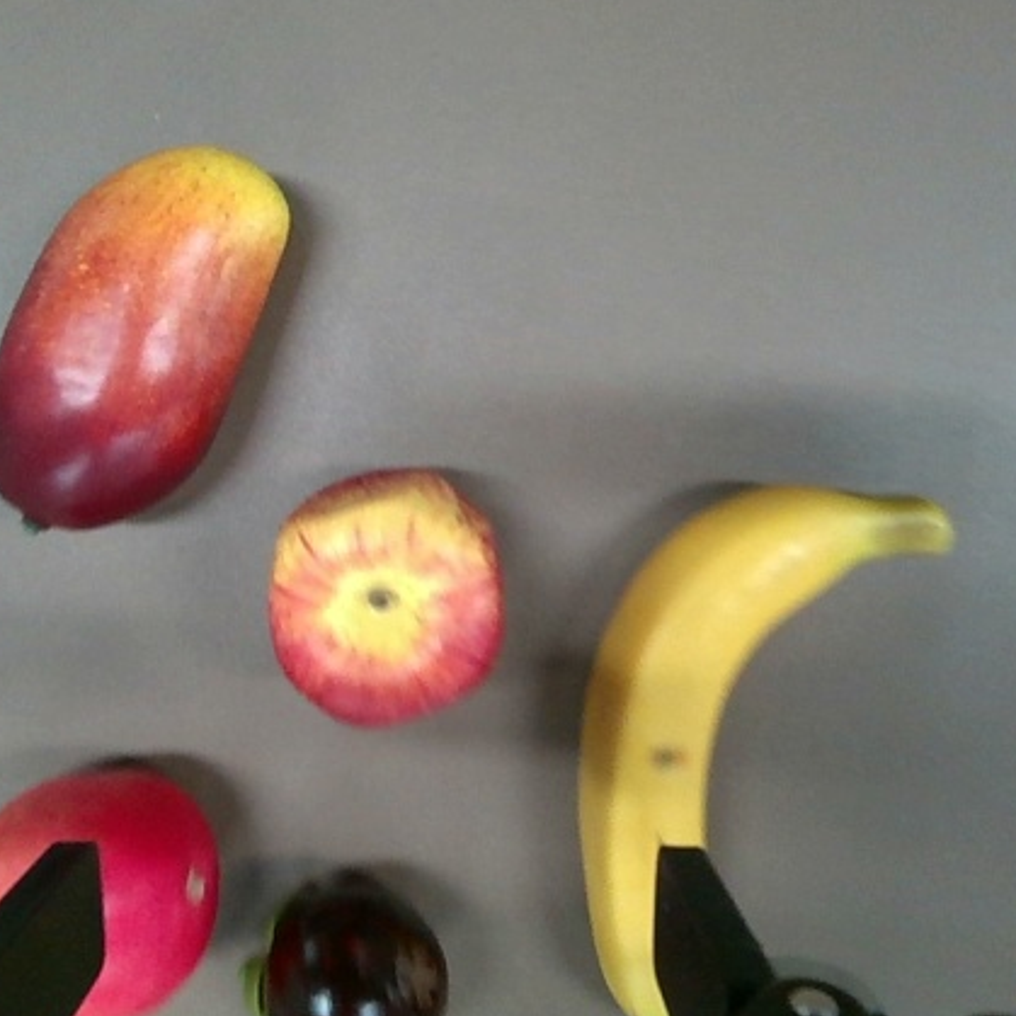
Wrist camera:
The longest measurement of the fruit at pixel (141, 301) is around 113 millimetres.
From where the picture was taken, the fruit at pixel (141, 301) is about 251 millimetres away.
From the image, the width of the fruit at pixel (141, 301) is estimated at 61 millimetres.
